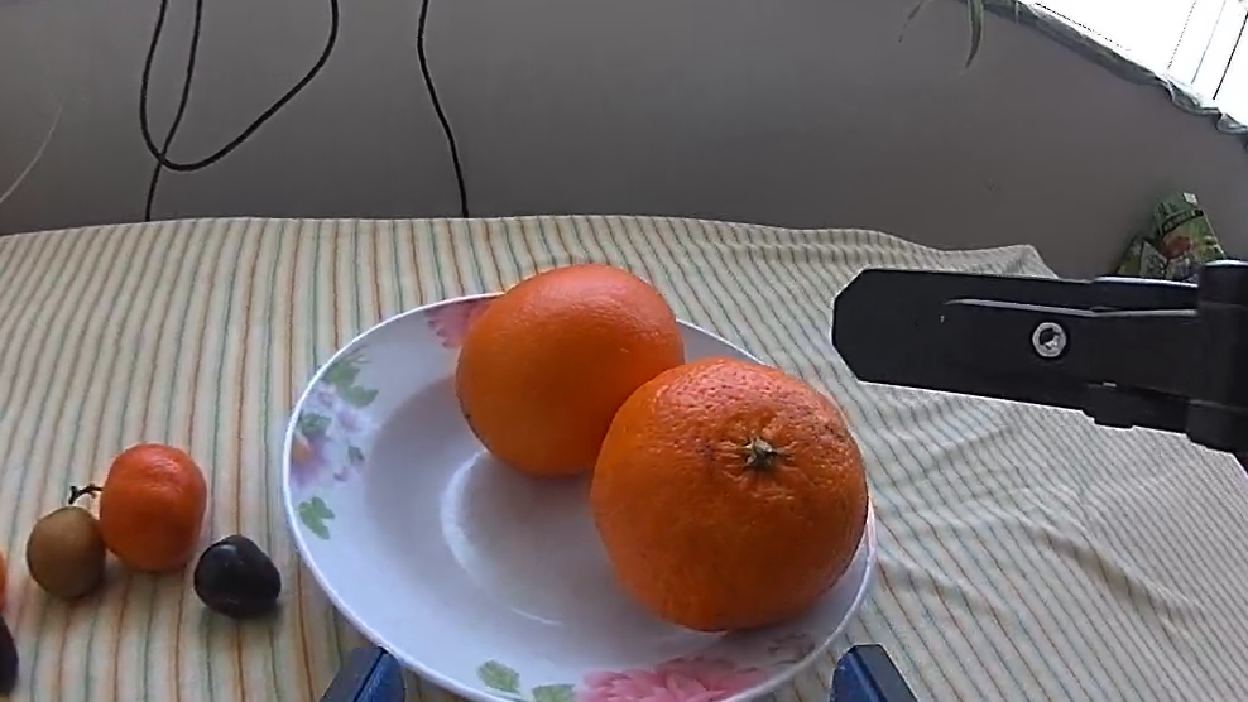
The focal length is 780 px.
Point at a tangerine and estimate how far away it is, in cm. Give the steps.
Position in the image: (730, 475)
Edges: (686, 364), (772, 622)
Span in the image = √((772 − 686)² + (622 − 364)²) = 272 px
Actual span ≈ 7.0 cm
Depth = focal length × actual span ÷ span in the image = 780 × 7.0 ÷ 272 = 20.1 cm
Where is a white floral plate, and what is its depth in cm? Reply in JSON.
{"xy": [470, 566], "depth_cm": 22.3}
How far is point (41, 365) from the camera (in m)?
0.249
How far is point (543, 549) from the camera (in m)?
0.234
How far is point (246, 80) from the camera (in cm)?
40.7
